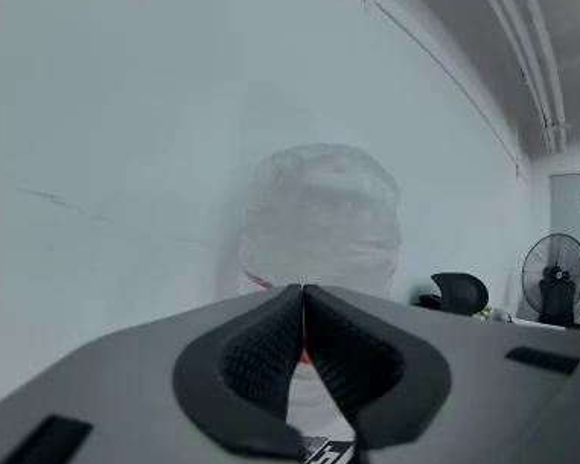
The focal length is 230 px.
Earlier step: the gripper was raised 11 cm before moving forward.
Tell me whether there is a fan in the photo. Yes, there is a black fan at the right side.
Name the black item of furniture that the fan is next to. A black chair.
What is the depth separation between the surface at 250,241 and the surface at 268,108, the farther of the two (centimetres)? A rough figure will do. 14 cm
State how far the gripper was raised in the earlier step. 11 cm.
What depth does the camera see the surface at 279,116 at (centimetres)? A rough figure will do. 46 cm
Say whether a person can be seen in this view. No, nobody is visible.
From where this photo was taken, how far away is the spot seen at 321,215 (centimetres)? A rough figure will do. 26 cm
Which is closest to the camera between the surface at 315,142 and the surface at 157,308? the surface at 157,308
